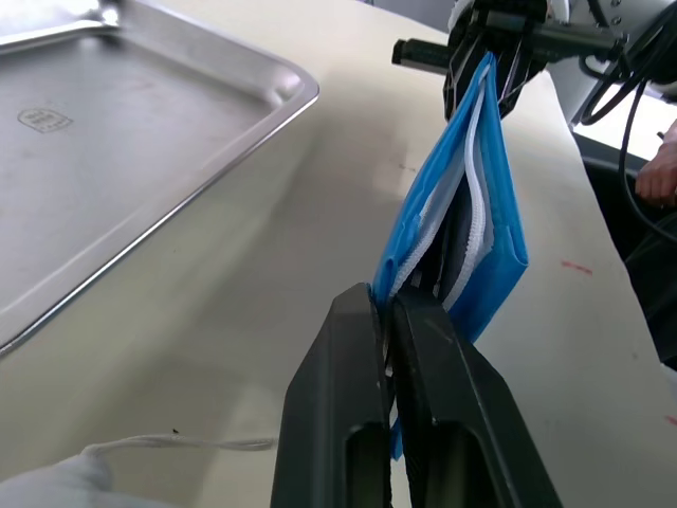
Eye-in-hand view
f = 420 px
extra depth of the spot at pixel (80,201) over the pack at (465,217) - 9.2 centimeters
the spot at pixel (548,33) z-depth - 20.8 centimeters
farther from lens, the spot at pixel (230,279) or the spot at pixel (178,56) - the spot at pixel (178,56)
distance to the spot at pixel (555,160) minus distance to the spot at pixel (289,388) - 32.4 centimeters
